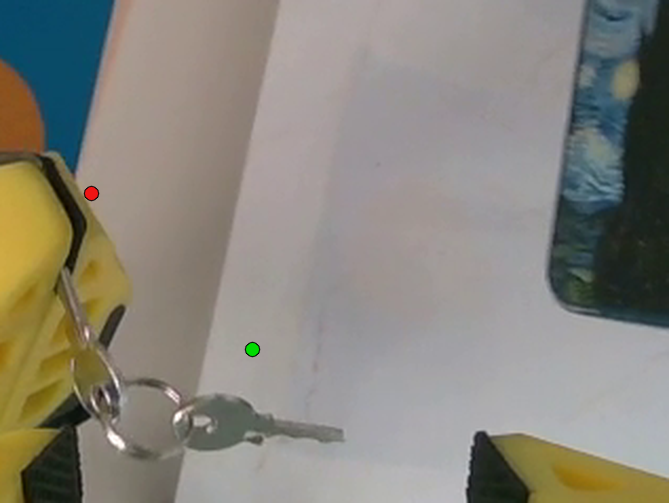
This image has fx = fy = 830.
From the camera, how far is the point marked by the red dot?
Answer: Around 29.1 inches.
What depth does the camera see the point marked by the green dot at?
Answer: Approximately 24.9 inches.
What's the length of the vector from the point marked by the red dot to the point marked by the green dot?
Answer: roughly 9.0 inches
